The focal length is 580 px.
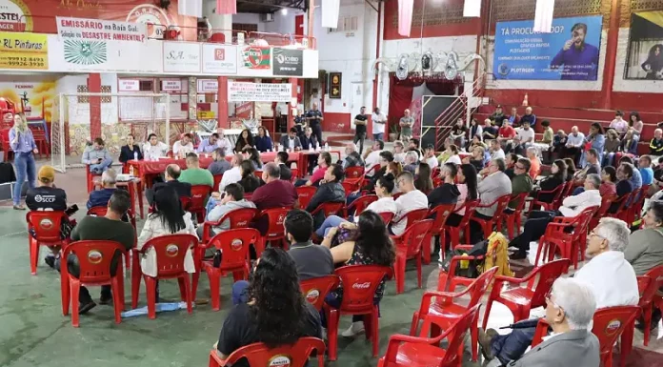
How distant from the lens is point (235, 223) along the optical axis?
5637 mm

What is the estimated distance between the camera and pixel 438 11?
779 inches

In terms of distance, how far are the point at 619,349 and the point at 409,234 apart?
1.95 metres

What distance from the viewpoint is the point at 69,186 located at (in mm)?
10812

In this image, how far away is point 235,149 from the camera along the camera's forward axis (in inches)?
437

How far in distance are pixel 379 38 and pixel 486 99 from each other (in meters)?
5.33

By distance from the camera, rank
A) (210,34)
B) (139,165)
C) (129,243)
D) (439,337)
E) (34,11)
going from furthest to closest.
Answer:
1. (210,34)
2. (34,11)
3. (139,165)
4. (129,243)
5. (439,337)

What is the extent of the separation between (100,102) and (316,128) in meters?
5.91

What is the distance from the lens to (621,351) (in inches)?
166

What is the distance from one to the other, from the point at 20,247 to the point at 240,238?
11.5ft

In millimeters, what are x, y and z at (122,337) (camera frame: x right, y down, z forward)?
(-1588, 1172, 4438)

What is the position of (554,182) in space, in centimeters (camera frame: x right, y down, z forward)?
(308, -1, 807)

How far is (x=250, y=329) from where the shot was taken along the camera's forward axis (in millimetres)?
2695

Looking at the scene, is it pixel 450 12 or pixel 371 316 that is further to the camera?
pixel 450 12

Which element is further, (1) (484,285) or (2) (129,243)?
(2) (129,243)

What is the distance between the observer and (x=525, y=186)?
24.3 feet

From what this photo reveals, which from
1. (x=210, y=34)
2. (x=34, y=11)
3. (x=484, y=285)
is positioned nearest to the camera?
(x=484, y=285)

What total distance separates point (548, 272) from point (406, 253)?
157cm

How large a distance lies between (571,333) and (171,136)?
15171 millimetres

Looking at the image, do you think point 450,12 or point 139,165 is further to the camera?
point 450,12

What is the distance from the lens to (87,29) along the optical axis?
12.9 m

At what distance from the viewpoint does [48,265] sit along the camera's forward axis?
6.13 metres

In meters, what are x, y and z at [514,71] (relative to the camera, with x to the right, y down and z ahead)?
(5.53, -3.39, 17.64)
